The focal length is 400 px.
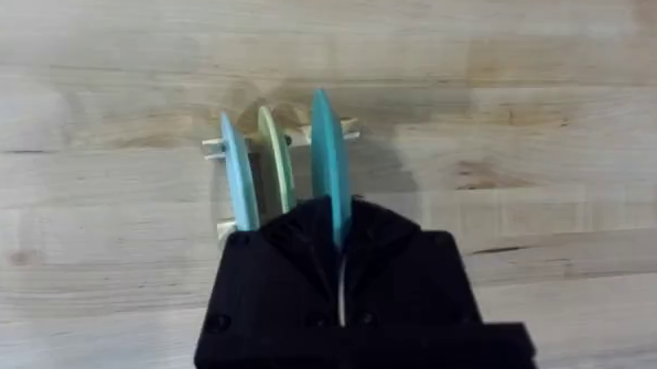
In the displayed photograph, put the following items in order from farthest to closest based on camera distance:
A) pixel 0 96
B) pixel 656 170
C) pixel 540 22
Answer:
1. pixel 656 170
2. pixel 540 22
3. pixel 0 96

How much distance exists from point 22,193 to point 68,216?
1.50 inches

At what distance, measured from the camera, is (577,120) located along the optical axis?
14.48 inches

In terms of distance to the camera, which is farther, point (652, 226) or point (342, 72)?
point (652, 226)

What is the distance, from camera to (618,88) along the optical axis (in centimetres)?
36.9

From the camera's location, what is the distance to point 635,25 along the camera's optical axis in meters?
0.365

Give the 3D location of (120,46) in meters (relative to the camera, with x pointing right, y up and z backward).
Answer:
(-0.163, 0.109, -0.318)

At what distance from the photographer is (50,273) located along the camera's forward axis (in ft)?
1.079

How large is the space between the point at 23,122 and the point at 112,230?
0.349 ft

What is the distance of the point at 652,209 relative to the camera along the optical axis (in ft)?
1.266

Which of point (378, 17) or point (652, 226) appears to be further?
point (652, 226)

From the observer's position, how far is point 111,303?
1.105ft

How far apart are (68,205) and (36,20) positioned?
14.4 centimetres

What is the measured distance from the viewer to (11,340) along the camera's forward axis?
1.085 ft

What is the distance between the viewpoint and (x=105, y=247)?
0.332m

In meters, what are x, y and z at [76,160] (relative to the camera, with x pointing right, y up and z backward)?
(-0.199, 0.019, -0.323)
